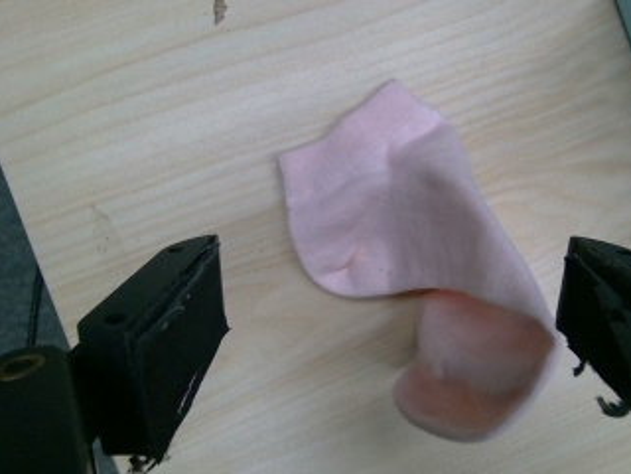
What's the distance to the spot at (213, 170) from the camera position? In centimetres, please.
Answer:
19.1 cm.
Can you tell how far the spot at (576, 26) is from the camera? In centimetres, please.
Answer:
18.7 cm.
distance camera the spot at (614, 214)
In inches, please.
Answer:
7.3 in.
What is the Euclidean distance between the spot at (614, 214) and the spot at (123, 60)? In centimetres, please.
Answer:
23.0 cm.
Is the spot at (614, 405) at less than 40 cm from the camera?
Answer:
Yes.
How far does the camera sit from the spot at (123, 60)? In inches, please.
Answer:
7.6 in.
